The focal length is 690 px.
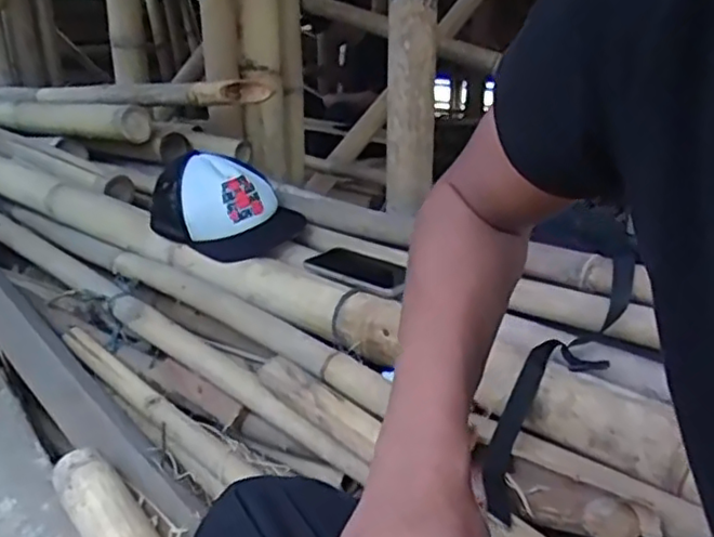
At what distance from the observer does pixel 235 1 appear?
4.405 feet

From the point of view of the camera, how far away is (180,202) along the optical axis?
1.028m

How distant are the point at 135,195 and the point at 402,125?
0.534 meters

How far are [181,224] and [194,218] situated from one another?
1.59 inches

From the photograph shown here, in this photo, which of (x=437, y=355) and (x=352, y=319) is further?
(x=352, y=319)

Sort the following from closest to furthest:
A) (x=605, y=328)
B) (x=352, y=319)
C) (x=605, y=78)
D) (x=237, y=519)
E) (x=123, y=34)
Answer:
(x=605, y=78) → (x=237, y=519) → (x=605, y=328) → (x=352, y=319) → (x=123, y=34)

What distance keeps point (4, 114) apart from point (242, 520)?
1.433 meters

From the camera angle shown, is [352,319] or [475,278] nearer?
[475,278]

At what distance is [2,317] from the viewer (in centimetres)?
96.4

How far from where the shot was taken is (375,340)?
33.40 inches

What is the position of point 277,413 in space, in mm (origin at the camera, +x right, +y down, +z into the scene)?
(-92, 167, 797)

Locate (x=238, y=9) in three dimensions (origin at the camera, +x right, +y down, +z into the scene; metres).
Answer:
(-0.233, -0.509, 1.351)

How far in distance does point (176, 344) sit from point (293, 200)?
32.5 centimetres

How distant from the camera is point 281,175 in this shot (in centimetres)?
152.3

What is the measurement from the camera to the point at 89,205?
1.197 m

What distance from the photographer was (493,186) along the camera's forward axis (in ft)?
1.496

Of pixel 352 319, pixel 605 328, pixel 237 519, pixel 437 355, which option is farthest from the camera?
pixel 352 319

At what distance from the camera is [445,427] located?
0.359 metres

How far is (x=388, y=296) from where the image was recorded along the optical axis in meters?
0.874

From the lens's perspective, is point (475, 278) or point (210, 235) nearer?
point (475, 278)

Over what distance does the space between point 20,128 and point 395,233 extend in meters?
1.015

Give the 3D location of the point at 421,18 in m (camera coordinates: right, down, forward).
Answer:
(0.104, -0.404, 1.115)

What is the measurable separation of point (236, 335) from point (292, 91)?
2.530ft
